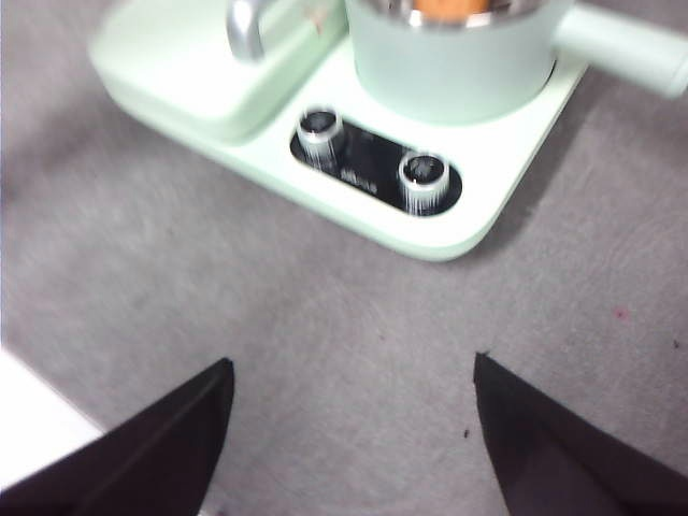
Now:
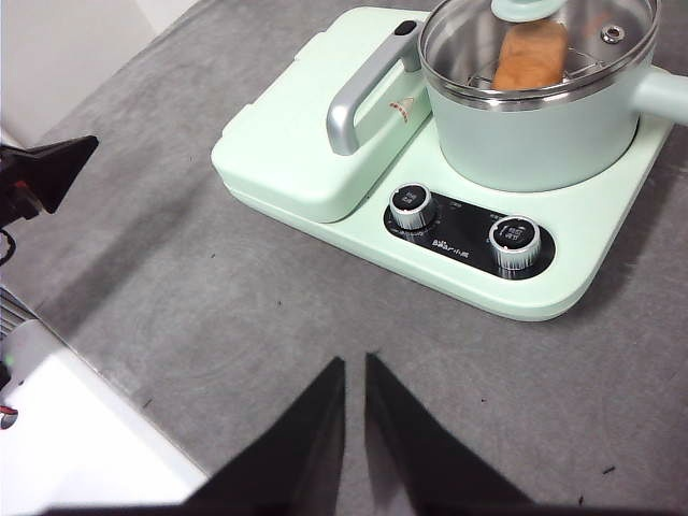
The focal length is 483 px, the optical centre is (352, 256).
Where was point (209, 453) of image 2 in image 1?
[87, 393]
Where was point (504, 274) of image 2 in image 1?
[411, 212]
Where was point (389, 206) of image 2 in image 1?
[297, 132]
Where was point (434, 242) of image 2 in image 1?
[343, 174]
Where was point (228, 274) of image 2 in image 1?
[111, 197]
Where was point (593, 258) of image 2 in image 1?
[498, 200]
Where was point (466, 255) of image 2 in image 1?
[374, 190]
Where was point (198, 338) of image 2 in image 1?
[74, 267]
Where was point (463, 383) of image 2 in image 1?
[363, 320]
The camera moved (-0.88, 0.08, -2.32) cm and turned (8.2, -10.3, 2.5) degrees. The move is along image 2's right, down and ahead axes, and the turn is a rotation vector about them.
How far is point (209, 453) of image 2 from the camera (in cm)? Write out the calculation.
In image 1: (87, 393)
Lens distortion: small
With the camera's turn undone = (87, 393) rotated by (-8.2, 10.3, -2.5) degrees = (188, 467)
Shift in x = 188 - 209 = -21 px
Pixels from centre = 188 - 352 = -164 px
Depth = (focal length * move right - pixels from centre * move ahead) / shift = (483 * (-0.88) - (-164) * (-2.32)) / (-21) = (-425.04 - 380.48) / (-21) = -805.52 / (-21) = 38.4 cm
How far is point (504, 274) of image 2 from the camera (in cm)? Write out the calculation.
In image 1: (411, 212)
Lens distortion: small
With the camera's turn undone = (411, 212) rotated by (-8.2, 10.3, -2.5) degrees = (501, 276)
Shift in x = 501 - 504 = -3 px, too small to triangulate
Estimated depth ~ 33.6 cm
